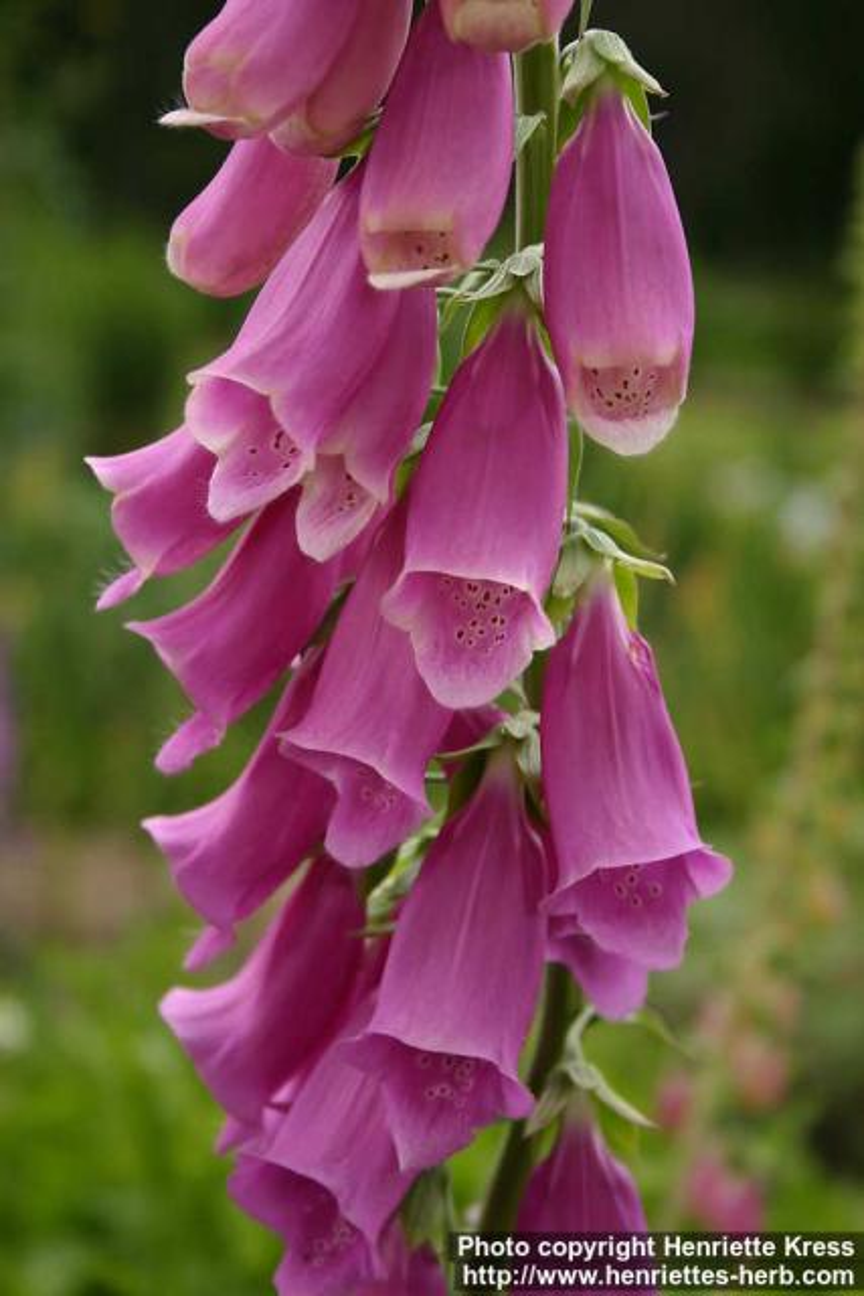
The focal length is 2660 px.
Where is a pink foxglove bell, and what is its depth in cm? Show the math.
Pixel: (462, 981)
Endpoints: (417, 1167), (506, 754)
Apparent size = sqrt((506 - 417)^2 + (1167 - 754)^2) = 422 px
Physical size ≈ 4.8 cm
Distance from the camera = focal length * physical size / apparent size = 2660 * 4.8 / 422 = 30.3 cm
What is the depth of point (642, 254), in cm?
29.0
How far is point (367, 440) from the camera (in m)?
0.29
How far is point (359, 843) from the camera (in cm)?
30.1
